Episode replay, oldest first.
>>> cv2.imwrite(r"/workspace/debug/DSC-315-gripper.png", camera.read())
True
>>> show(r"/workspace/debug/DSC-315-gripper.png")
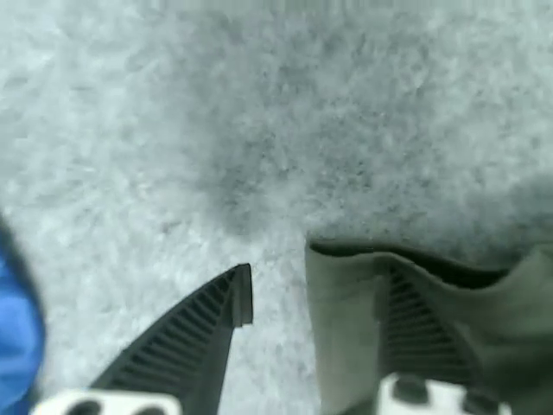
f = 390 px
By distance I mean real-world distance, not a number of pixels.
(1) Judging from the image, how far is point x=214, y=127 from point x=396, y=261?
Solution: 7.1 centimetres
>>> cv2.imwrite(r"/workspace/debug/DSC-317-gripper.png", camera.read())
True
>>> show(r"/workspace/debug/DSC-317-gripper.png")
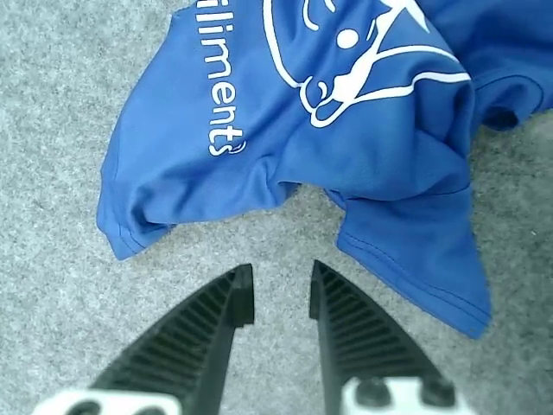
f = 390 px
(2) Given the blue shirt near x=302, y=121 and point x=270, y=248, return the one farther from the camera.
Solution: point x=270, y=248
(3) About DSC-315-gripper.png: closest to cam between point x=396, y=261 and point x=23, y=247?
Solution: point x=396, y=261
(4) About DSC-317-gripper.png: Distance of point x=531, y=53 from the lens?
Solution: 20.5 centimetres
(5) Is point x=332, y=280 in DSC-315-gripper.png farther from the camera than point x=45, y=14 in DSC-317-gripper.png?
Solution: no
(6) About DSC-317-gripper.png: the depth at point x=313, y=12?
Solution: 19.5 centimetres
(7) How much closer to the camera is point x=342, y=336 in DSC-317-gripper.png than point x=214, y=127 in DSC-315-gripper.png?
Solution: 2.9 centimetres
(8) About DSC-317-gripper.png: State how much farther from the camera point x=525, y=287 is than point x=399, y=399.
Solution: 15.9 centimetres
